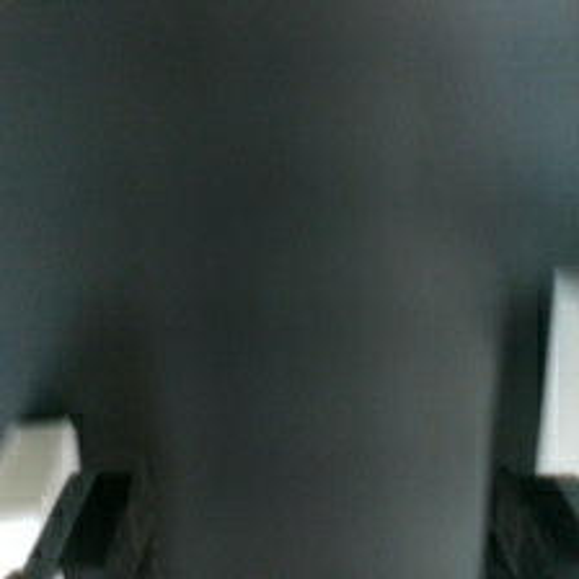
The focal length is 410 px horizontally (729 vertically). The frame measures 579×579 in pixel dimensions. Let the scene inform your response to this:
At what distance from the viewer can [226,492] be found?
161mm

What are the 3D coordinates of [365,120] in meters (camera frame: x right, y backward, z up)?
(0.025, -0.143, 0.033)

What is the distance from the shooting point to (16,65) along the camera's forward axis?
125 mm

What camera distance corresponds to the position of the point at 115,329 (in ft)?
0.472

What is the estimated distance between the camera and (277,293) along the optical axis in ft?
0.491

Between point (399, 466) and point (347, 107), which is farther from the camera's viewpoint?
point (399, 466)

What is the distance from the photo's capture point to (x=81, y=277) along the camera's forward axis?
0.139 meters

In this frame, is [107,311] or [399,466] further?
[399,466]

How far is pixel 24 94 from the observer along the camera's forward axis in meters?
0.127

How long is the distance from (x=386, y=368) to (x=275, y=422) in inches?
1.79

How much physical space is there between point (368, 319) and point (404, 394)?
0.97 inches

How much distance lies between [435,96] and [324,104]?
1.58 inches

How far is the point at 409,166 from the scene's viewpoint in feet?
0.487

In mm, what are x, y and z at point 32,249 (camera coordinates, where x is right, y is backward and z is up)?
(-86, -135, 7)

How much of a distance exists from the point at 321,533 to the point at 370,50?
109 millimetres

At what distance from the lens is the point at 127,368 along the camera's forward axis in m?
0.147

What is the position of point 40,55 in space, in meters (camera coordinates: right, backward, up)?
(-0.078, -0.126, 0.040)

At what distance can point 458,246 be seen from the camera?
0.513 ft

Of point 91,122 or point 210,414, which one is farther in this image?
point 210,414
